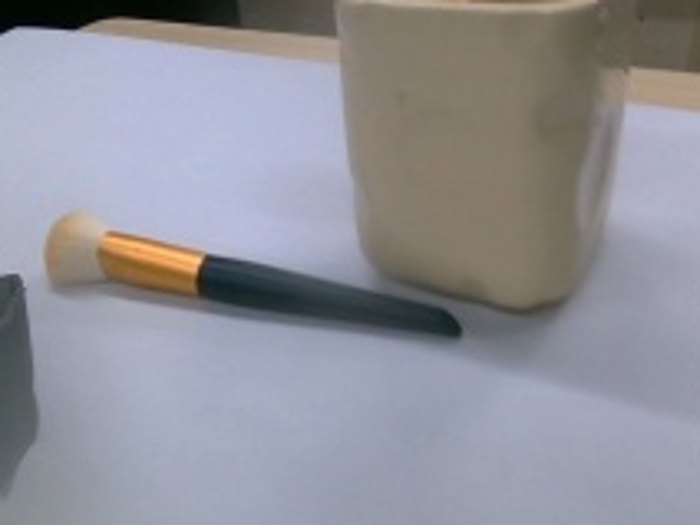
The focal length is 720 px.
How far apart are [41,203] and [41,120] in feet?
0.375

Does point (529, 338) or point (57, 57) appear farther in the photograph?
point (57, 57)

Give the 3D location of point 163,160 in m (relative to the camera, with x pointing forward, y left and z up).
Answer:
(0.382, 0.101, 0.055)

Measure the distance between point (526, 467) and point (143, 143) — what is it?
288 millimetres

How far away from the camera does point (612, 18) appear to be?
208 millimetres

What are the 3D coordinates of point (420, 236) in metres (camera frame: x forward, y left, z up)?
(0.251, -0.024, 0.009)

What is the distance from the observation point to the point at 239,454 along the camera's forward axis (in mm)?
216

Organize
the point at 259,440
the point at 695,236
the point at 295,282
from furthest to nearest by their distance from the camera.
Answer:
the point at 695,236 > the point at 295,282 > the point at 259,440

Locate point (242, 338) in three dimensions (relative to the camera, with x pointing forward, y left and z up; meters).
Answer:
(0.259, 0.039, -0.027)

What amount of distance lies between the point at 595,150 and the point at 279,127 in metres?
0.213

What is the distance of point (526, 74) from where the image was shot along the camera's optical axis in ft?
0.654

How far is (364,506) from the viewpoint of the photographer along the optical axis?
198 millimetres

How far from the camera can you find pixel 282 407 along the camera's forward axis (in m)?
0.231

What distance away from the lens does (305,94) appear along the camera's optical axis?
44.0 centimetres

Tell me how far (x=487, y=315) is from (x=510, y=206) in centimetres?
4.8

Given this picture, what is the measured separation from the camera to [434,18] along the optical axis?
203mm

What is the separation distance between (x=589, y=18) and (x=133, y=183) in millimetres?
245

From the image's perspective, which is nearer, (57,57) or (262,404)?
(262,404)

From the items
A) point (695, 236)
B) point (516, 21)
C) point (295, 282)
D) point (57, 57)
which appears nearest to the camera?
point (516, 21)

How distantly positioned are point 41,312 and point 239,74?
247 millimetres

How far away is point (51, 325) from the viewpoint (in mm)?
274

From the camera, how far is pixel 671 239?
286 mm

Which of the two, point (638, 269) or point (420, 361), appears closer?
point (420, 361)
